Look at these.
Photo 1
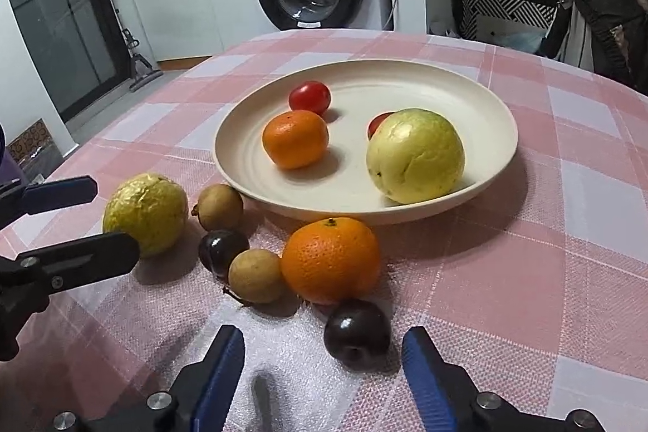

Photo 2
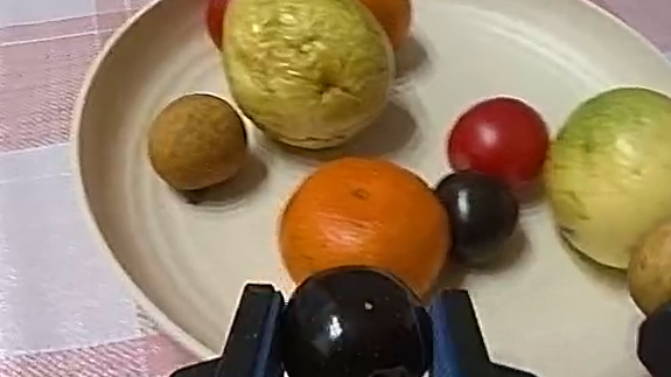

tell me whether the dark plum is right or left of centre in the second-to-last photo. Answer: Left
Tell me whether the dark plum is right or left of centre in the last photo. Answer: Right
